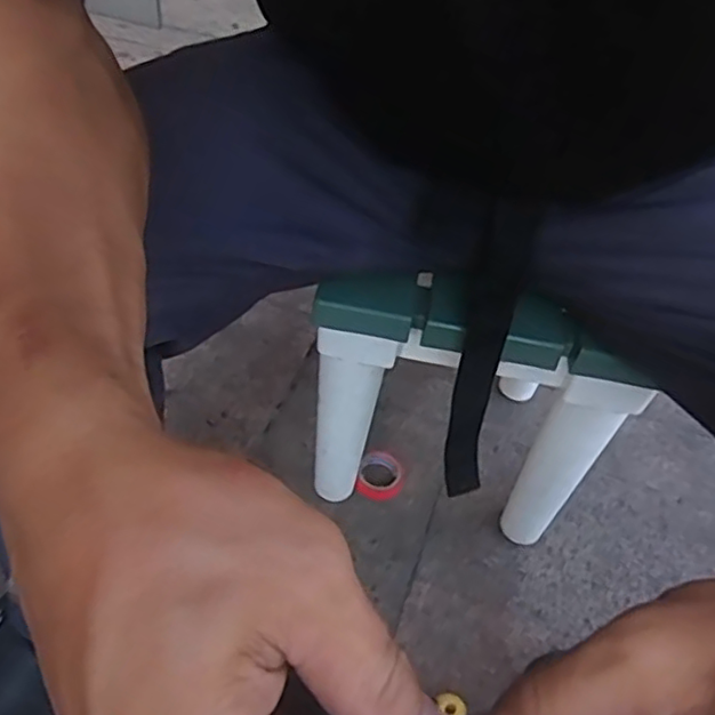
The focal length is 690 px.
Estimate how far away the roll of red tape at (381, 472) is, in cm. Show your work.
Edges: (378, 450), (378, 501)
Physical size ~ 5.4 cm
Apparent size = 501 - 450 = 51 px
Depth = focal length * physical size / apparent size = 690 * 5.4 / 51 = 73.1 cm
